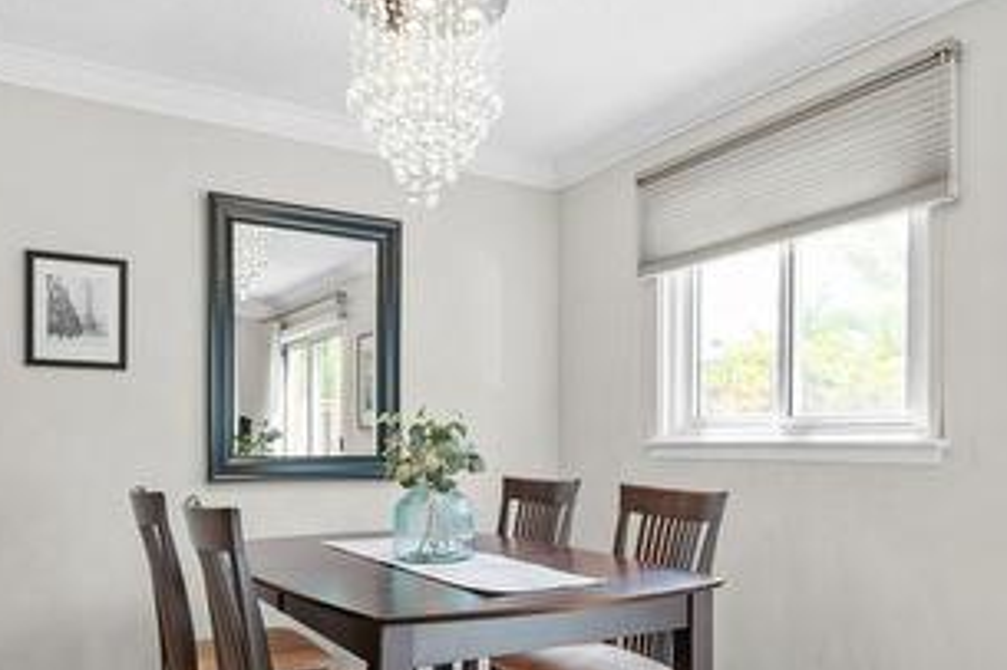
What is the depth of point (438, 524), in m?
2.57
